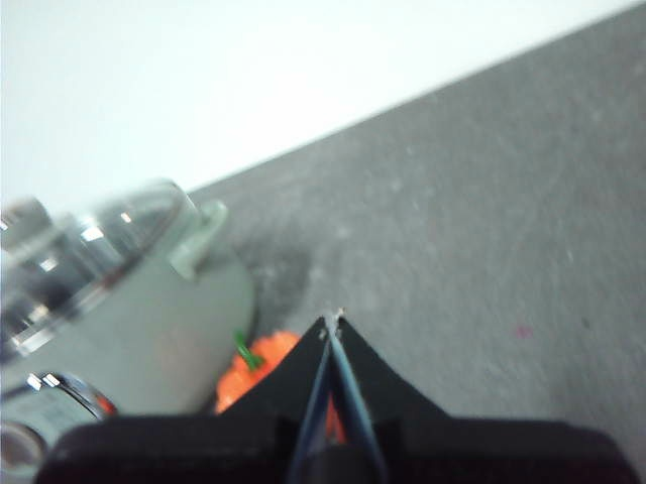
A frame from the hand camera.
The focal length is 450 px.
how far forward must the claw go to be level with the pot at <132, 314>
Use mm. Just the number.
156

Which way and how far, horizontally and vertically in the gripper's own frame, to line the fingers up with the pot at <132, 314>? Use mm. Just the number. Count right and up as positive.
-134, -86

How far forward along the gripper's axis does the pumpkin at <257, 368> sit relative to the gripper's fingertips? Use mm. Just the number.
133

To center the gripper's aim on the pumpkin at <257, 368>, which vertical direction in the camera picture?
down

